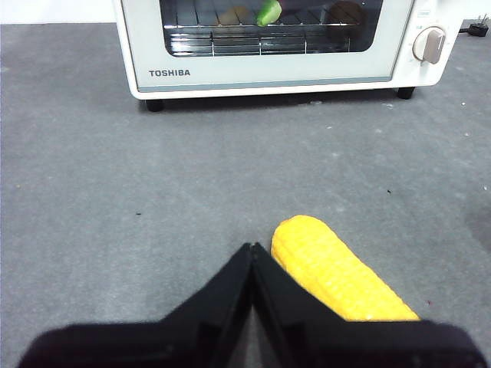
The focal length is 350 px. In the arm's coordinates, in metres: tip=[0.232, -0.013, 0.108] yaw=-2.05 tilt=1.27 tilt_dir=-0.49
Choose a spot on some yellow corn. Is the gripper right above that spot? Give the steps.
Yellow corn: pixel (337, 268)
Going straight down, the gripper lands: below the picture
Gap right in the picture ≈ 0.050 m
Gap up in the picture ≈ 0.046 m
Picture right, in the arm's axes = (cos(yaw), sin(yaw)) = (cos(-2.05), sin(-2.05)) = (-0.461, -0.887)
Picture up, in the arm's axes = (-sin(yaw), cos(yaw)) = (0.887, -0.461)
Move = gap right · picture right + gap up · picture up = 0.050 · (-0.461, -0.887) + 0.046 · (0.887, -0.461) = (0.018, -0.066) m
Target = tip + move = (0.232, -0.013) + (0.018, -0.066) = (0.250, -0.079) m
Length of the move = √(0.018² + (-0.066)²) = 0.068 m
Lined up (within 0.02 m)? 0.068 ≥ 0.02, so no
